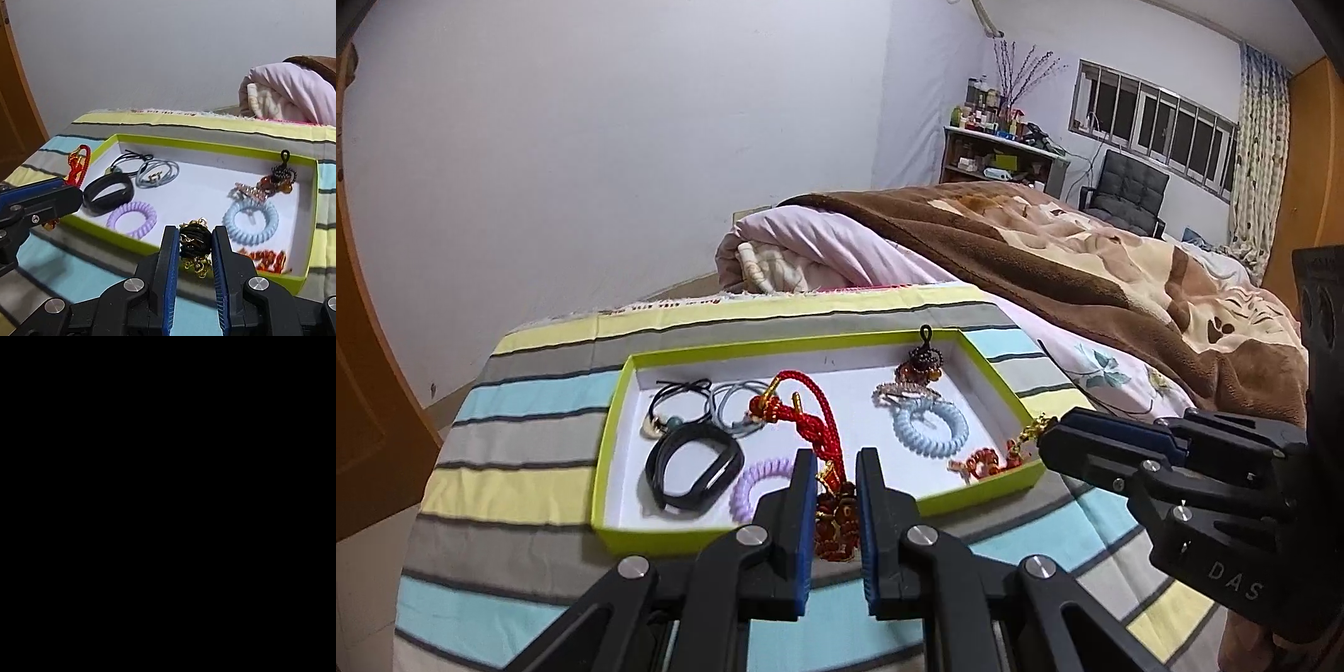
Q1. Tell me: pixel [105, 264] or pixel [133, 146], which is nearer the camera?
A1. Pixel [105, 264].

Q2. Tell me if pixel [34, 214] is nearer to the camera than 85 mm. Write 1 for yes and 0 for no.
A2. 0

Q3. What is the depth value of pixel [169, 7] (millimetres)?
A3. ~1062 mm.

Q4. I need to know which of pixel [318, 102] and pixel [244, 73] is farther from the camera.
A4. Pixel [244, 73].

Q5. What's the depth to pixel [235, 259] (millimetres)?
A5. ~90 mm.

